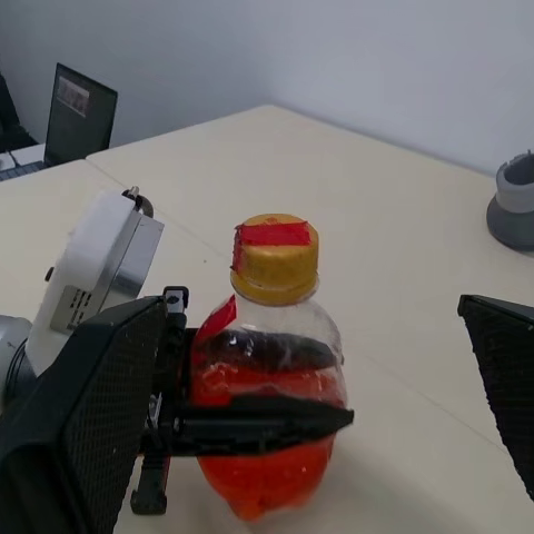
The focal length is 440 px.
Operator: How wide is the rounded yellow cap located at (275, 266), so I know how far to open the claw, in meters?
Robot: 0.029 meters
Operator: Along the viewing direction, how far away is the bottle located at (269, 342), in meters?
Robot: 0.167 meters
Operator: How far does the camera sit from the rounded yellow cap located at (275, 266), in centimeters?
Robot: 14.6 centimeters
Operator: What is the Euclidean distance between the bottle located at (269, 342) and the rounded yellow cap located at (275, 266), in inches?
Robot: 1.4 inches
